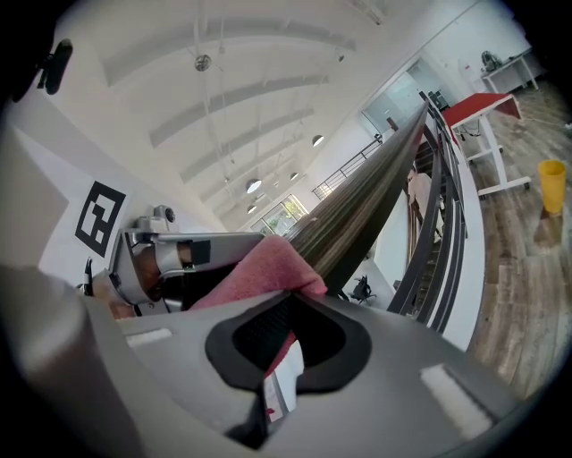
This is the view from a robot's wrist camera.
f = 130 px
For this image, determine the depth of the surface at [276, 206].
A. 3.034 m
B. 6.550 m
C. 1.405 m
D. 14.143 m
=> B. 6.550 m
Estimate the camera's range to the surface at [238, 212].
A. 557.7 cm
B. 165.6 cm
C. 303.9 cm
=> A. 557.7 cm
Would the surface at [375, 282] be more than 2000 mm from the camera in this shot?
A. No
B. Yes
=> B. Yes
